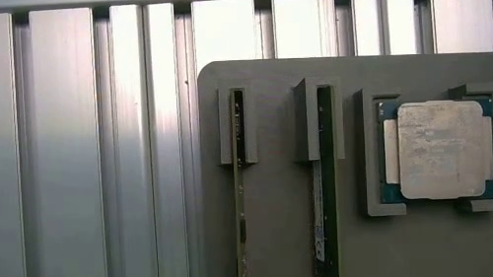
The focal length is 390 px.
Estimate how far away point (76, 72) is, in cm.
18.8
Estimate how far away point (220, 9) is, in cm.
19.0
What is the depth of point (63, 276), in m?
0.186
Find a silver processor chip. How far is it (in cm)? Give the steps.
Pixel: (444, 149)
Opposite edges: (443, 101), (445, 198)
Size in pixels = √((445 − 443)² + (198 − 101)²) = 97 px
Physical size ≈ 4.3 cm
Depth = focal length × physical size ÷ size in pixels = 390 × 4.3 ÷ 97 = 17.3 cm
